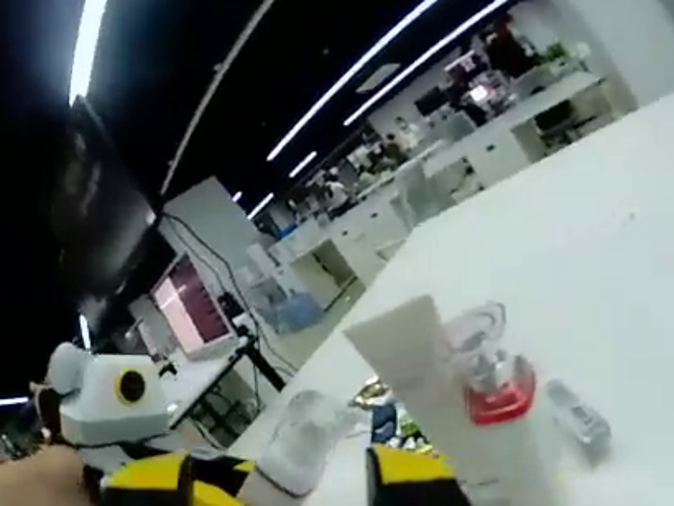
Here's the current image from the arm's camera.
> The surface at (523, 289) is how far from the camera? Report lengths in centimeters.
approximately 44.3 cm
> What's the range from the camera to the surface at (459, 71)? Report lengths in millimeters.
approximately 4161 mm
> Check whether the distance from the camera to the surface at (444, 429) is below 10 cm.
no
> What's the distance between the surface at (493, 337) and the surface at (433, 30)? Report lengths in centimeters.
approximately 609.4 cm
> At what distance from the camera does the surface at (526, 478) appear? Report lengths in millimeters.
approximately 148 mm
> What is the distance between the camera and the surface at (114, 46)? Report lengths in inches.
approximately 69.9 in
